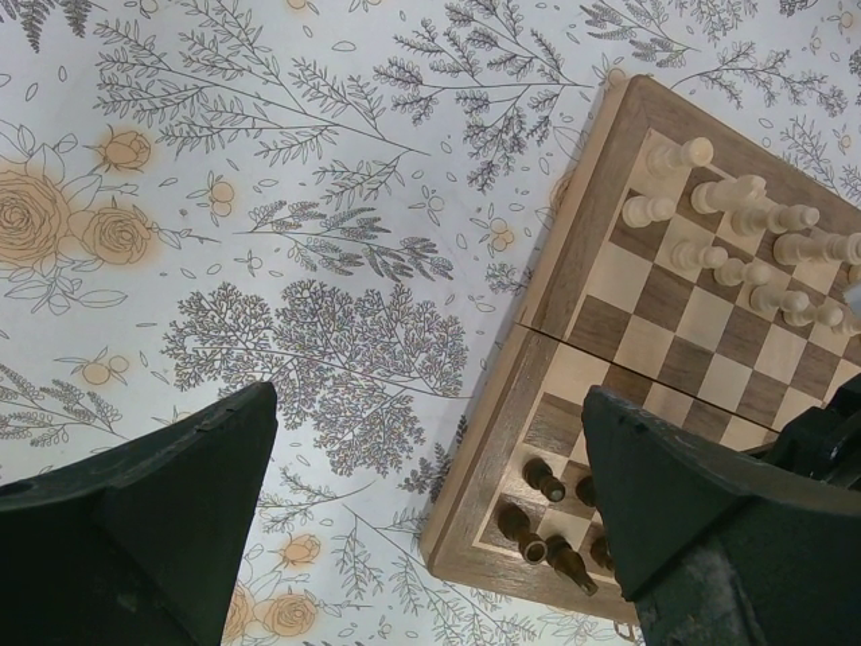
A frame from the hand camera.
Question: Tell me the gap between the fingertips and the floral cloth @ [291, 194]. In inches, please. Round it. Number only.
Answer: 6

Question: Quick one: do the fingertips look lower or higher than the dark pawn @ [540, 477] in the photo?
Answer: higher

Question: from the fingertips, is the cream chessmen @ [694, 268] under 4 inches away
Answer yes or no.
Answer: no

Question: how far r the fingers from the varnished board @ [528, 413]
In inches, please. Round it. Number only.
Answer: 6

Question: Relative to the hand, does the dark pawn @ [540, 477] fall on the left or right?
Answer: right

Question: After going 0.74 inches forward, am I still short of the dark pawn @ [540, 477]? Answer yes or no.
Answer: yes

